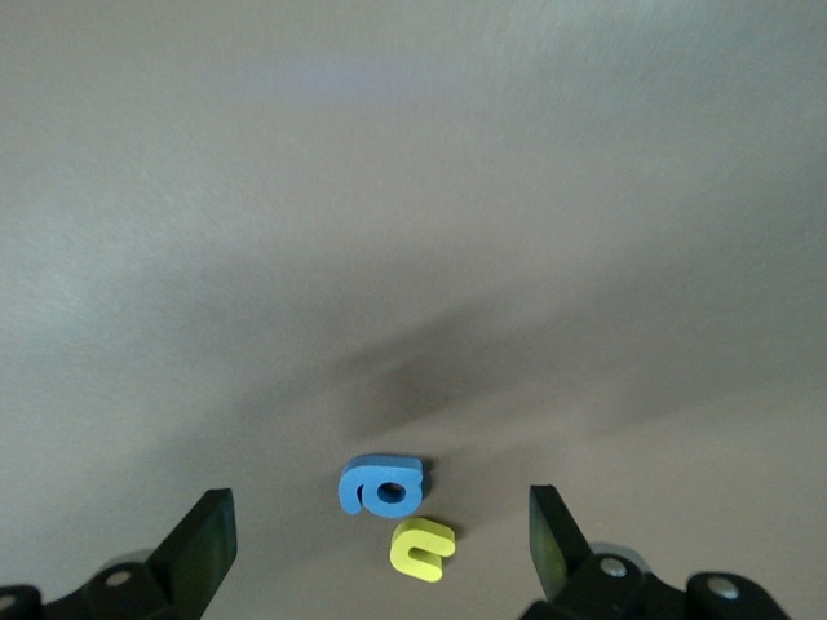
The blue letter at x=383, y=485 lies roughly 4 cm from the fingertips.
